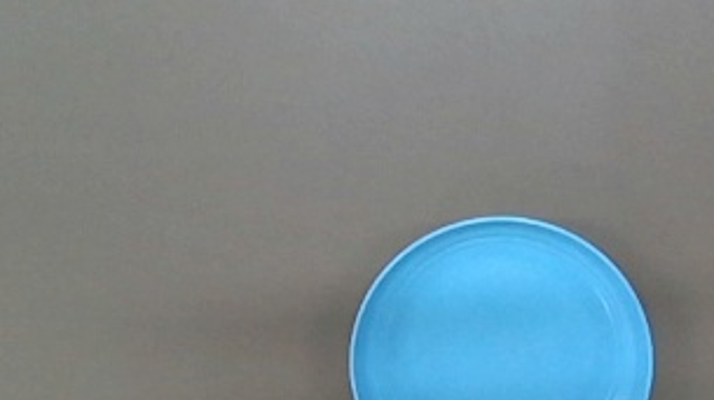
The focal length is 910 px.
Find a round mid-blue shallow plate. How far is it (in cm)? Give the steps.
Location: (502, 356)
Opposite edges: (352, 362), (651, 362)
Size in pixels = 651 - 352 = 299 px
Real size ≈ 19.6 cm
Distance = focal length * real size / size in pixels = 910 * 19.6 / 299 = 59.7 cm
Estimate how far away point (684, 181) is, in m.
0.596
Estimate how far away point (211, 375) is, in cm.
62.0
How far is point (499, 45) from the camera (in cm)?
58.2
